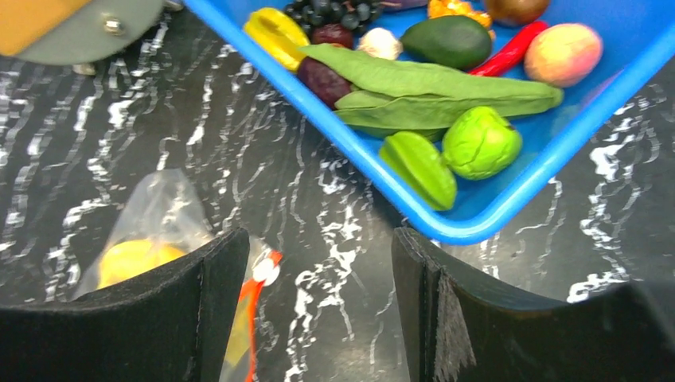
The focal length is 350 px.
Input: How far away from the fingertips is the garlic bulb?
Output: 31.1 cm
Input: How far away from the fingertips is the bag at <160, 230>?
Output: 35.0 cm
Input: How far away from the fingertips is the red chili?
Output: 35.0 cm
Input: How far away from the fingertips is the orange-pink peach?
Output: 33.7 cm
